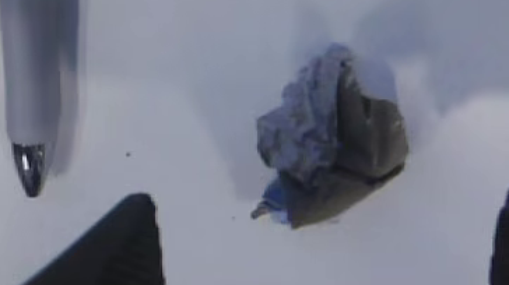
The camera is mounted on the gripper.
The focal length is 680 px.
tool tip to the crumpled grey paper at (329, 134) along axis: 2.5 cm.
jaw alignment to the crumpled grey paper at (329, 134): 0.2 cm to the right; 0.1 cm up.
